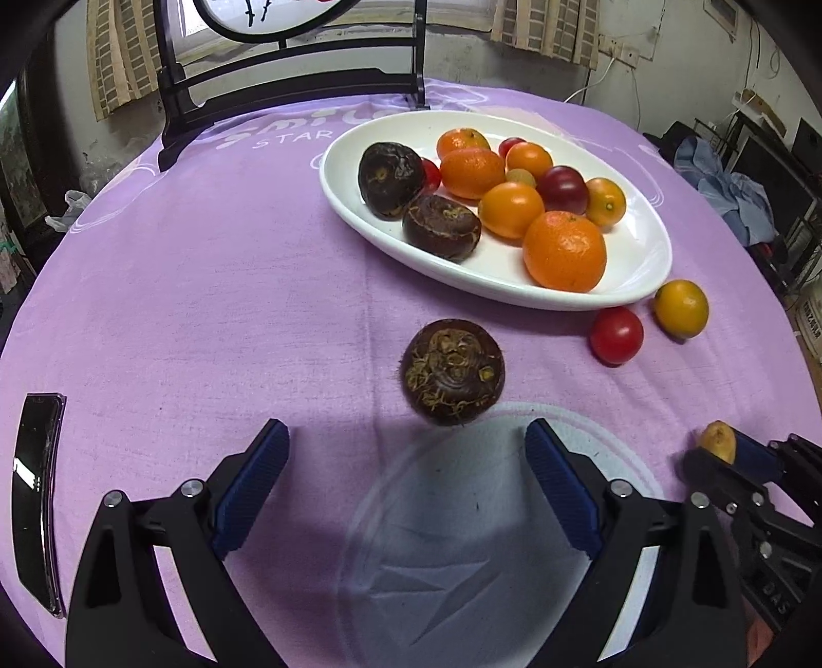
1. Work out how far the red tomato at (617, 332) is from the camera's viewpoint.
In this image, the depth of the red tomato at (617, 332) is roughly 129 mm.
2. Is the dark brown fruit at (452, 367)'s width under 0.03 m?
No.
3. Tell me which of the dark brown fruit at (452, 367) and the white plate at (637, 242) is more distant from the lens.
Of the dark brown fruit at (452, 367) and the white plate at (637, 242), the one with the larger depth is the white plate.
